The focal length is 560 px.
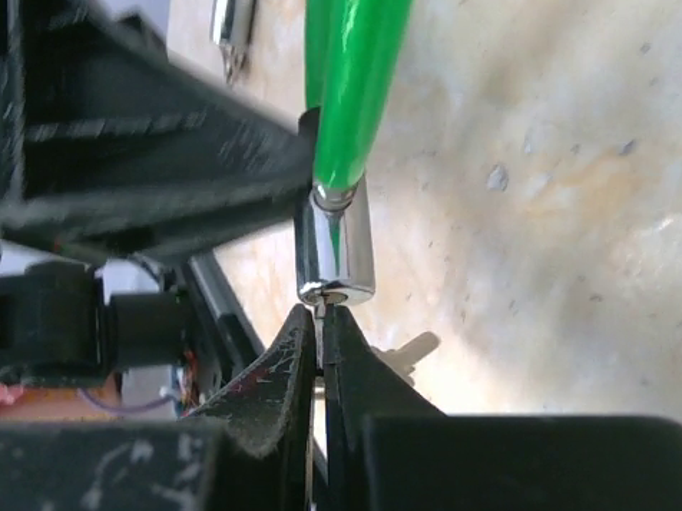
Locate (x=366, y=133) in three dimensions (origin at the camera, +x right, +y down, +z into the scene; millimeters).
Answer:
(4, -22, 100)

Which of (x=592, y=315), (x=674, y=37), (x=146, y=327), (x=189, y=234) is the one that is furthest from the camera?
(x=146, y=327)

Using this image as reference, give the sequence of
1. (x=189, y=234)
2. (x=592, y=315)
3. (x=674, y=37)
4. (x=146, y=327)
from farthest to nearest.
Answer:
(x=146, y=327) → (x=189, y=234) → (x=592, y=315) → (x=674, y=37)

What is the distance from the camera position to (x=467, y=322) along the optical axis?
0.185m

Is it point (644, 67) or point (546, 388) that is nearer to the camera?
point (644, 67)

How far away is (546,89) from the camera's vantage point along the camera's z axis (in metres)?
0.154

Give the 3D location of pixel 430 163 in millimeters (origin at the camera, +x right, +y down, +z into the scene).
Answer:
(32, -33, 199)

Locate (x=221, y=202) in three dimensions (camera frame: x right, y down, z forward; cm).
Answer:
(-3.3, -1.5, 15.3)

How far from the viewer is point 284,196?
0.178 m

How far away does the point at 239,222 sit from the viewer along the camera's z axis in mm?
184

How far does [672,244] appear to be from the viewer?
0.124 meters

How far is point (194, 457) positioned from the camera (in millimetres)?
33

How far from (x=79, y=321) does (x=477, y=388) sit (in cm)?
31.7

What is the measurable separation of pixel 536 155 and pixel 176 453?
0.146 m

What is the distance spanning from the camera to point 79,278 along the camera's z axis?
1.357 ft

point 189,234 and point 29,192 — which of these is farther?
point 189,234

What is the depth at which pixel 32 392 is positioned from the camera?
767 mm

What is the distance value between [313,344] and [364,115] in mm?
47

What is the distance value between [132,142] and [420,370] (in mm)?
125

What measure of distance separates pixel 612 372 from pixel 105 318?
14.83 inches

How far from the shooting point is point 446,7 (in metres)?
0.190

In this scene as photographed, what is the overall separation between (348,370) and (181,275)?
0.420 m
